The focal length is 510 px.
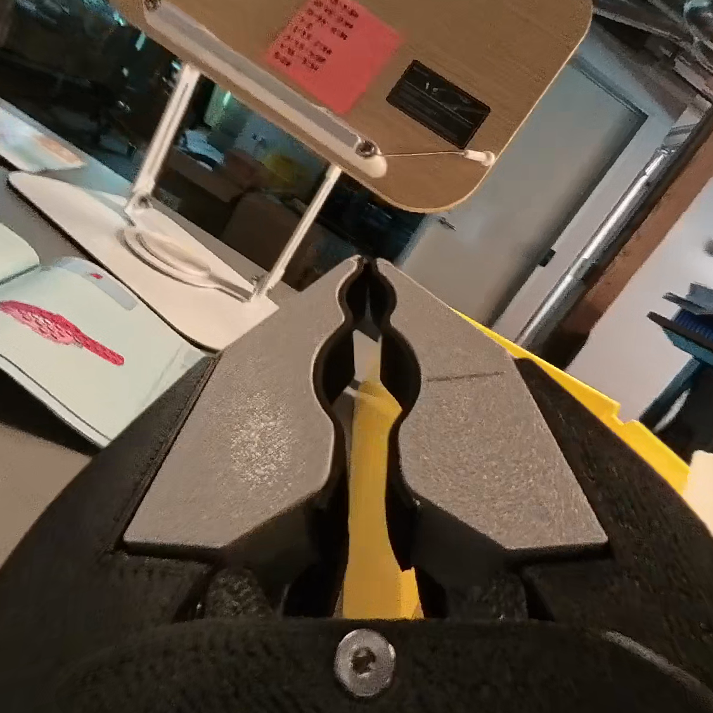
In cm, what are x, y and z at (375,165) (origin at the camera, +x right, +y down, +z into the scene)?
(1.4, -13.8, 35.0)

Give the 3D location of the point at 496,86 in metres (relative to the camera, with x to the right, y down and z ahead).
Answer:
(0.106, -0.205, 0.362)

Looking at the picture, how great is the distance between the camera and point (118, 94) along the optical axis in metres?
3.987

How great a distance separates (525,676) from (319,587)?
18.7 centimetres

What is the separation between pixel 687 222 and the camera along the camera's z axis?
4357mm

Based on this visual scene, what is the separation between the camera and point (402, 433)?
0.082 metres

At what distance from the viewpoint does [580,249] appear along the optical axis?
4.021 m

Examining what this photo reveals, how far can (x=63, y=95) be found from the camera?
3.702m

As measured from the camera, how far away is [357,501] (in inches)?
10.30

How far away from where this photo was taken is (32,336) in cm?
21.9

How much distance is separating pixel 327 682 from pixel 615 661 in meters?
0.028

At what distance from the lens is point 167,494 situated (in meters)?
0.074

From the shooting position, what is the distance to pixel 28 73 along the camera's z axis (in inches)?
139.28

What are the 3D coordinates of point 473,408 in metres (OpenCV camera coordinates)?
(0.020, 0.008, 0.086)
